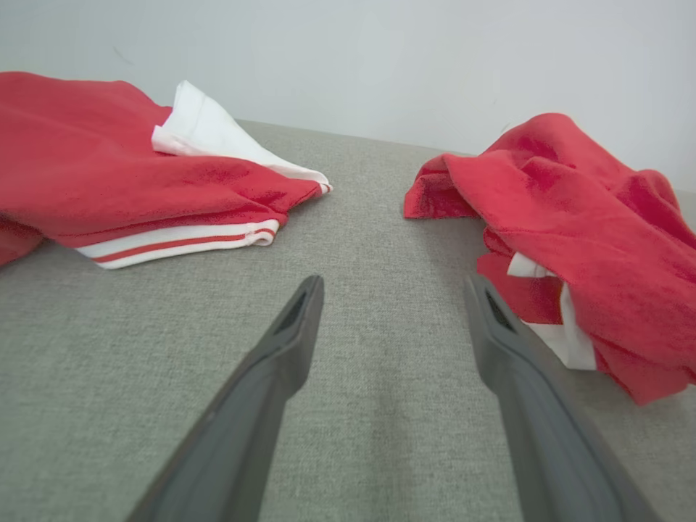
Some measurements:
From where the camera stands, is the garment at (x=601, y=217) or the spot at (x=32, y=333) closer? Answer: The garment at (x=601, y=217)
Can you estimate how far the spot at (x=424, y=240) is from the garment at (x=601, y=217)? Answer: Roughly 10.8 centimeters
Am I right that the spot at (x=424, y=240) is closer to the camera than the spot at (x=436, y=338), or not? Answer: No
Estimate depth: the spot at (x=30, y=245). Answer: Roughly 17.5 centimeters
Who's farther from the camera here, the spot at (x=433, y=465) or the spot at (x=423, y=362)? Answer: The spot at (x=423, y=362)
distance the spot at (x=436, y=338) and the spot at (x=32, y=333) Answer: Roughly 17.6 centimeters
